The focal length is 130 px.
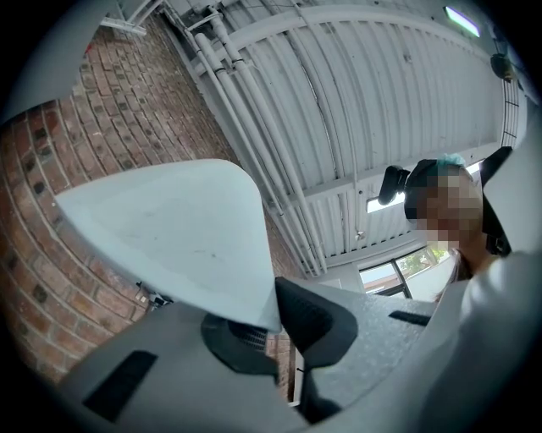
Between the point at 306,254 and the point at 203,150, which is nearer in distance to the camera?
the point at 203,150

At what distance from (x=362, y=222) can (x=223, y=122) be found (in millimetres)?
2564

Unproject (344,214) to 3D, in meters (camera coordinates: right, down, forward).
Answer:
(1.188, -0.008, 1.977)

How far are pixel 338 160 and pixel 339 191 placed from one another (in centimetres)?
40.3

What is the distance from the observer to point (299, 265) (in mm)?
2288

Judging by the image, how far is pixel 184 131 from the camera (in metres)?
0.59

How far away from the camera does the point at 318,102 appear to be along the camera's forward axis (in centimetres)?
108.1

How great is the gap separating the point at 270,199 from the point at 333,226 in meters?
1.29

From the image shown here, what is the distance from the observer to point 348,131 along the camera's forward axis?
103.7cm

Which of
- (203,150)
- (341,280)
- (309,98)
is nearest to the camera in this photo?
(203,150)

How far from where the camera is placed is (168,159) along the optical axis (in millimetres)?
479

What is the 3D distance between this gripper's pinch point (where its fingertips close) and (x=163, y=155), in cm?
69.8

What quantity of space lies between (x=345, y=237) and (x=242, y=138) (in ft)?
7.90

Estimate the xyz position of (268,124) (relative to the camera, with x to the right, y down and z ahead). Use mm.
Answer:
(-33, -756, 942)

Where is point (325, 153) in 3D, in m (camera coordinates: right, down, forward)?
(0.653, -0.764, 1.437)

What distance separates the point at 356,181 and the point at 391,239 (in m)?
2.18

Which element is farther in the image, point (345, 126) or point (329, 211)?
point (329, 211)

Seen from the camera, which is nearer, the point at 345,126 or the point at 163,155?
the point at 163,155

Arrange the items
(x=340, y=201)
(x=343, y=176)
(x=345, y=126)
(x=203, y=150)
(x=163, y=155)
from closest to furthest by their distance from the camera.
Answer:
(x=163, y=155), (x=203, y=150), (x=345, y=126), (x=343, y=176), (x=340, y=201)

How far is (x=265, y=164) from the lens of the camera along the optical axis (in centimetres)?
116.8

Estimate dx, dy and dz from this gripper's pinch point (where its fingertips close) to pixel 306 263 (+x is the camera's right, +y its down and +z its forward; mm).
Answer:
(604, 843, 2126)

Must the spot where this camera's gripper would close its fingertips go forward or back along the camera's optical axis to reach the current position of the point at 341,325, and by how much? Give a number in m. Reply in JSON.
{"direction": "back", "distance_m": 0.063}

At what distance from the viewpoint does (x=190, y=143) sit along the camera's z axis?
24.60 inches

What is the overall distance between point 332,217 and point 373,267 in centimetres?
192.2

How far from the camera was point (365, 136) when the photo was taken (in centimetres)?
122.6

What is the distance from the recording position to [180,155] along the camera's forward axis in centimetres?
55.0

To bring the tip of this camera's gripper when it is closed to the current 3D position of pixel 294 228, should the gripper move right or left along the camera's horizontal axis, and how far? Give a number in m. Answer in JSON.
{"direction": "right", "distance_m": 0.280}
